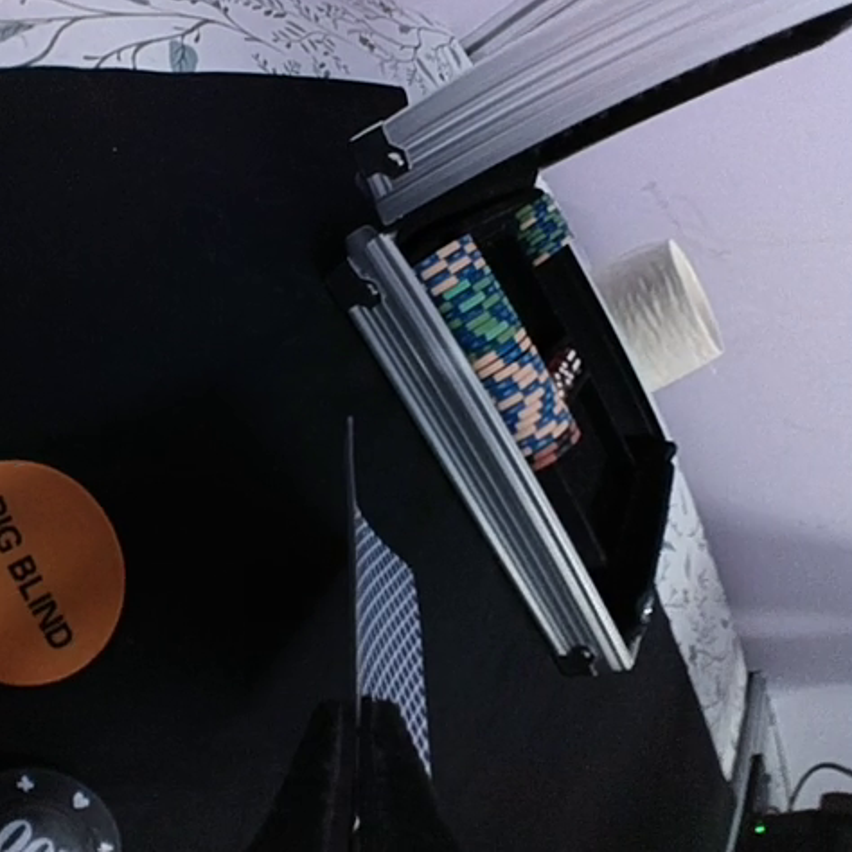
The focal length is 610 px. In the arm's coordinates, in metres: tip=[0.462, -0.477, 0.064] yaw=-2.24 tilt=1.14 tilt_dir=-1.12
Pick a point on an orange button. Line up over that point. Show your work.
Orange button: at (18, 559)
Going straight down, the gripper lands at: (192, 718)
Gap right in the picture ≈ -0.047 m
Gap up in the picture ≈ 0.028 m
Picture right, in the arm's axes = (cos(yaw), sin(yaw)) = (cos(-2.24), sin(-2.24)) = (-0.620, -0.784)
Picture up, in the arm's axes = (-sin(yaw), cos(yaw)) = (0.784, -0.620)
Move = gap right × picture right + gap up × picture up = -0.047 × (-0.620, -0.784) + 0.028 × (0.784, -0.620) = (0.051, 0.019) m
New position = tip + move = (0.462, -0.477) + (0.051, 0.019) = (0.513, -0.458) m
Length of the move = √(0.051² + 0.019²) = 0.054 m
Already lined up (within 0.02 m)? 0.054 ≥ 0.02, so no
